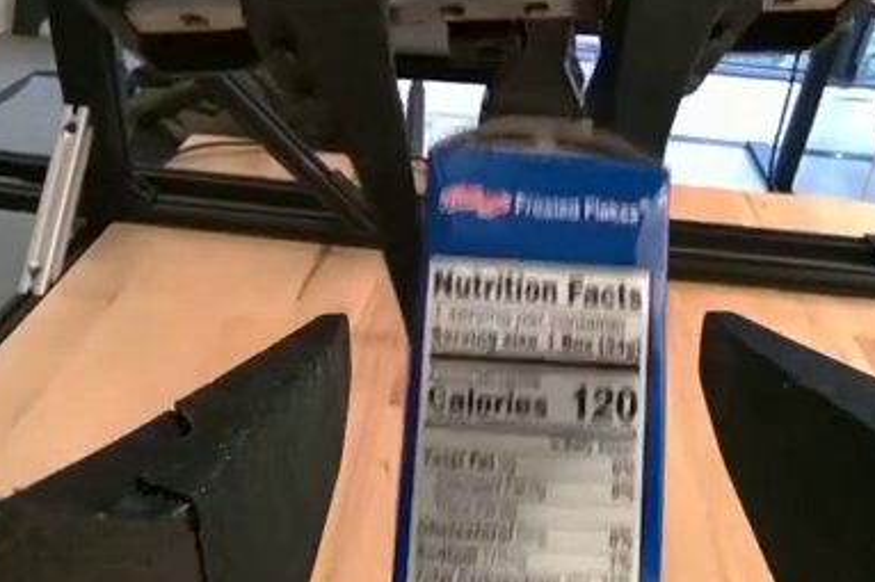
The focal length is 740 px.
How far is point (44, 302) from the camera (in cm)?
55.2
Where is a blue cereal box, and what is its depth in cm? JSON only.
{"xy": [528, 548], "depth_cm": 11.5}
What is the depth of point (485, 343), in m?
0.12
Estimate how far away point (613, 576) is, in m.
0.12
